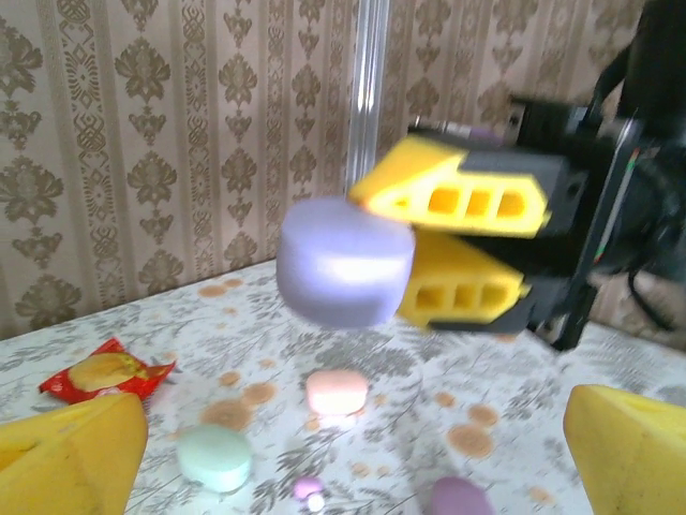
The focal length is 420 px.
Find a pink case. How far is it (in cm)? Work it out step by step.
Location: (337, 392)
Opposite edges: (307, 392), (367, 392)
Size in the image = 367 − 307 = 60 px
Actual size ≈ 5.6 cm
Depth = focal length × actual size ÷ size in the image = 420 × 5.6 ÷ 60 = 39.2 cm
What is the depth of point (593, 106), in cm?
15.8
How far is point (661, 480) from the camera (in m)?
0.062
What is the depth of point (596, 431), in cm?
7.8
